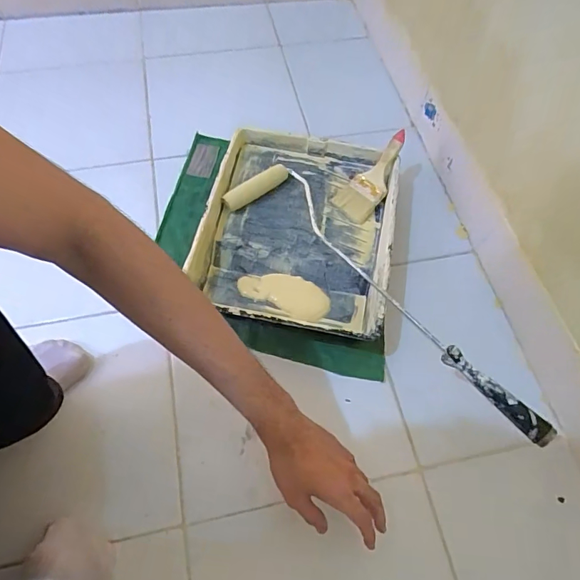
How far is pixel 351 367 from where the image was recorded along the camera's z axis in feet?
2.059

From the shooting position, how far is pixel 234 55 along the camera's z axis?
942mm

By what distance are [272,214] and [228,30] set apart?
1.763 ft

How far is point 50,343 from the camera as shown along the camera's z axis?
2.026ft

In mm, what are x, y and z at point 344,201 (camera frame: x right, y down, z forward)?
(89, -145, 714)

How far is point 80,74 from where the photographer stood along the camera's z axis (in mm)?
1063

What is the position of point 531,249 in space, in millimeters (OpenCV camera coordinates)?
(324, -55, 590)

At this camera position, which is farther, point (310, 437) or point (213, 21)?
point (213, 21)

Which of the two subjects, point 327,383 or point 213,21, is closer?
point 327,383

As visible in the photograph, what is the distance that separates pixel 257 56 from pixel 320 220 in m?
0.482

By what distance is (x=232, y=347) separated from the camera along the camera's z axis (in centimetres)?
41.1

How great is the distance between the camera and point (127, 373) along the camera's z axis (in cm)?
61.3

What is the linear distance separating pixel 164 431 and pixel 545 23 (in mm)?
771

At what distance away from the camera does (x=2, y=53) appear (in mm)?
1058

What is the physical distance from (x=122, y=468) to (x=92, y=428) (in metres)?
0.068

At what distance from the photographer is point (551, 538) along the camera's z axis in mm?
550

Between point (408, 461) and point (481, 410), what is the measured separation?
0.440 feet

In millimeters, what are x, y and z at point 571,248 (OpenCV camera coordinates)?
(334, -50, 522)

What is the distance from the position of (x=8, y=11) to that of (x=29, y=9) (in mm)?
44

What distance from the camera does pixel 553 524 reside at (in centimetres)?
55.3

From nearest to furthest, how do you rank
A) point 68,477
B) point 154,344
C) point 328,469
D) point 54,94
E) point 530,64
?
point 328,469 → point 68,477 → point 154,344 → point 530,64 → point 54,94

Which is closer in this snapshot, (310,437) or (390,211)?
(310,437)

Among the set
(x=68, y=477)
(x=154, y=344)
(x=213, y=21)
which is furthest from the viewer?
(x=213, y=21)
